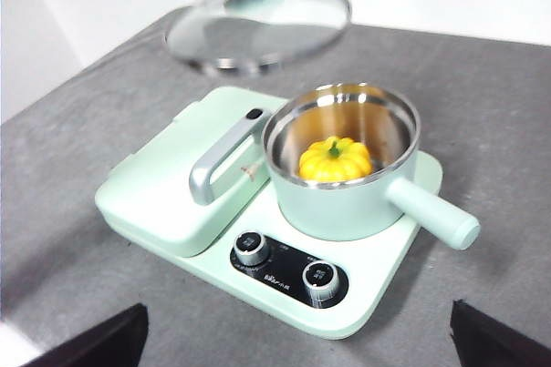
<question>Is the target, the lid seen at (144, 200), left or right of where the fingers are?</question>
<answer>Left.</answer>
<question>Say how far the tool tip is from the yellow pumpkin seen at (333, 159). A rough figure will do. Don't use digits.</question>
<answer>Three hundred twenty-five millimetres.</answer>
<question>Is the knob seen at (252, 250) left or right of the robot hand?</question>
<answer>Left.</answer>
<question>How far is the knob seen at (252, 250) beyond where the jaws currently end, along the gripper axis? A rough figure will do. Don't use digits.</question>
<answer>Two hundred sixty-six millimetres.</answer>
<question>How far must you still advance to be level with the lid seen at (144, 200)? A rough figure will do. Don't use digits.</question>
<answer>Three hundred thirty-three millimetres.</answer>
